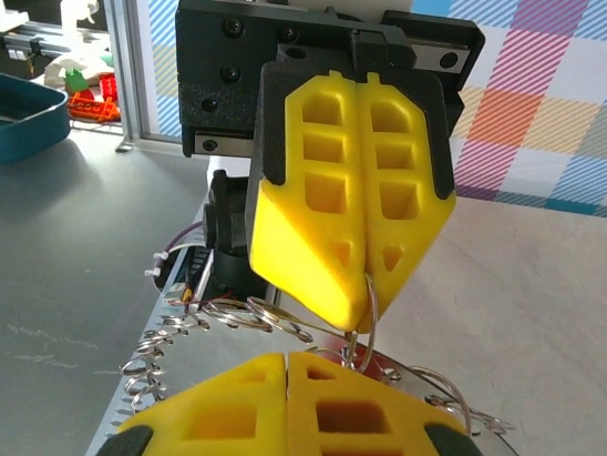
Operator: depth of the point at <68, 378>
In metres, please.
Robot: Around 0.400 metres.
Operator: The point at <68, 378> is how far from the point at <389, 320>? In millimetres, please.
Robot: 338 millimetres
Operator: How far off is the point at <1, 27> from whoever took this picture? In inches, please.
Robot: Around 39.2 inches.
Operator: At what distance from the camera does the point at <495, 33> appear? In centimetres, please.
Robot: 61.8 centimetres, roughly.
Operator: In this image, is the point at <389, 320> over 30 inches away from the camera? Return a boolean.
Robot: false
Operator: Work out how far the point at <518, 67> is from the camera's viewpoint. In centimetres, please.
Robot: That's 64.4 centimetres.
